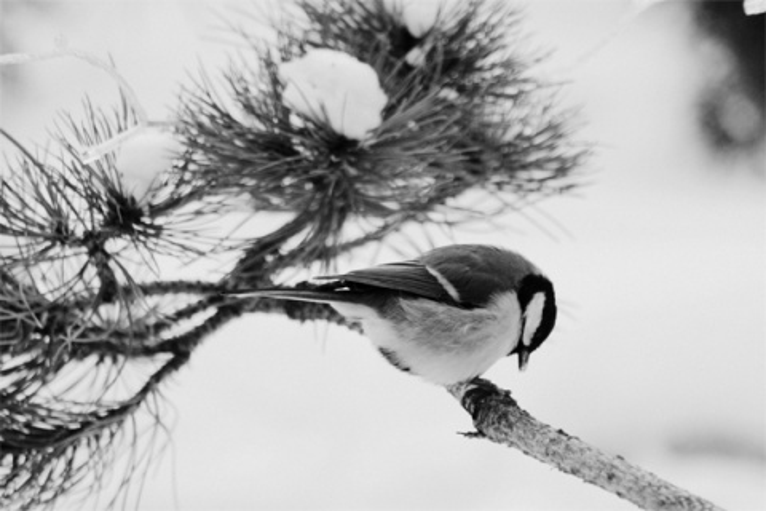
If I drew a straight line from the bird located at (442, 308) to point (425, 142), how long would it be? Tell me briefly. 69mm
Let me know whether the bird located at (442, 308) is farther from the camera than 2000mm. Return a boolean. False
Checking: how far is point (501, 171) from point (7, 345)? Tell me briefly. My estimate is 223mm.
